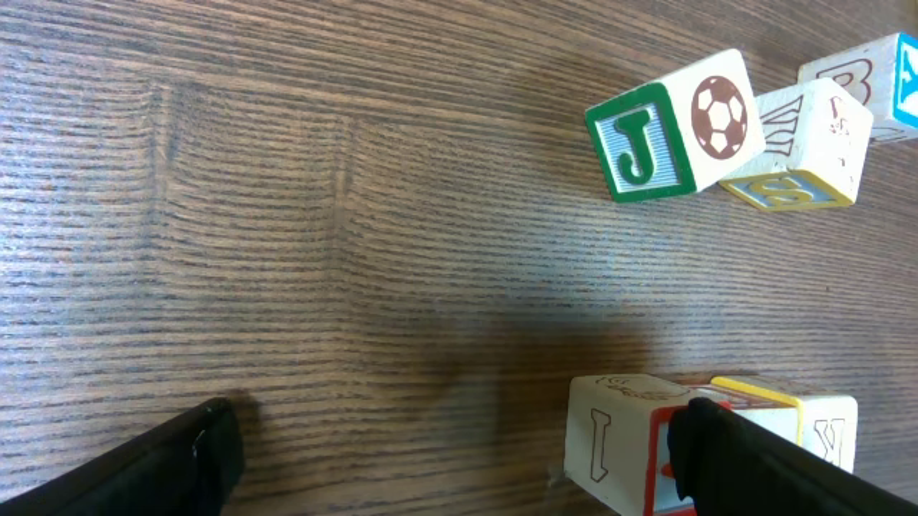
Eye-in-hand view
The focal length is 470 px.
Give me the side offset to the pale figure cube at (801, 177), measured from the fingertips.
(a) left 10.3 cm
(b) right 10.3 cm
(b)
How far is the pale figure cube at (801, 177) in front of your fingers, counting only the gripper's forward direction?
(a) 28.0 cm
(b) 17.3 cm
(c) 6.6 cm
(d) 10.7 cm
(c)
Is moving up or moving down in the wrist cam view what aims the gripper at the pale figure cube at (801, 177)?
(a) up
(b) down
(a)
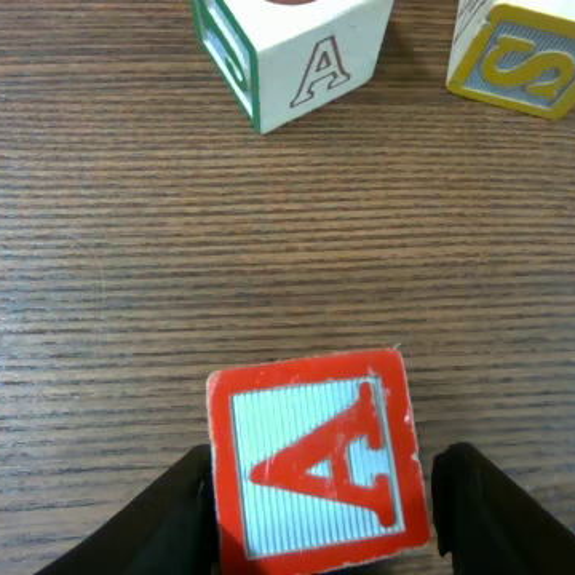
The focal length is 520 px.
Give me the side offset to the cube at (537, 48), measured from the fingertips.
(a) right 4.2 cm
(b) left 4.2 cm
(a)
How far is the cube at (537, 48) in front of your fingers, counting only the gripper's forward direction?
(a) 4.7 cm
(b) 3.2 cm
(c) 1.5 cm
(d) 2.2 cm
(a)
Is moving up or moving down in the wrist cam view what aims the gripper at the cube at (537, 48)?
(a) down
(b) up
(b)
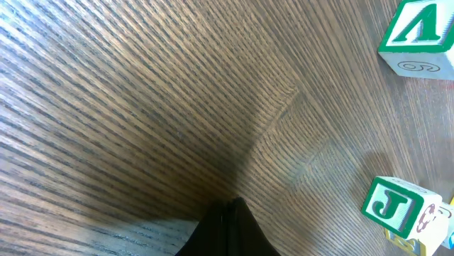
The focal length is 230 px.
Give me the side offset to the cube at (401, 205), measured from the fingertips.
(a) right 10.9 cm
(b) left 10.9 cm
(a)
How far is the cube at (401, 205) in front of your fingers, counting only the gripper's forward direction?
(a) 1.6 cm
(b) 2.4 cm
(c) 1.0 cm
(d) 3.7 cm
(d)
